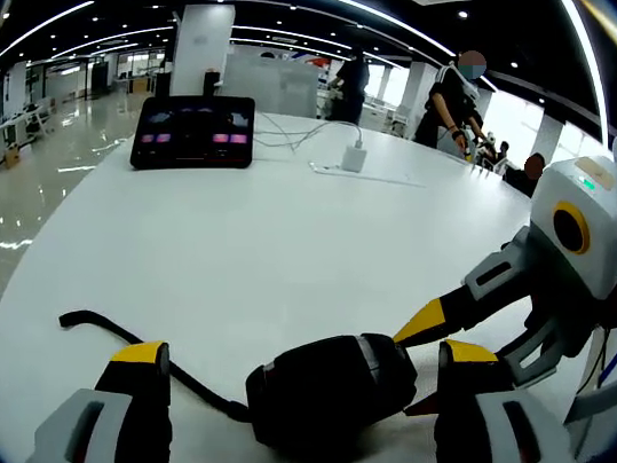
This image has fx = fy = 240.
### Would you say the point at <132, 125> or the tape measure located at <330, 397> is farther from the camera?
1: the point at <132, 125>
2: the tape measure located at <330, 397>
1

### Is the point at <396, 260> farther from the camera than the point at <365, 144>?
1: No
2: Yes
1

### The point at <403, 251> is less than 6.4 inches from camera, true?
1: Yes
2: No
2

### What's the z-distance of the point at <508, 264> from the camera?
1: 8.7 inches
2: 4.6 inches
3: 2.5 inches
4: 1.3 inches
2

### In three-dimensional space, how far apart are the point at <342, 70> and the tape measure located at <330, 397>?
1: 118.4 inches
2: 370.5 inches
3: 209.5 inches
1

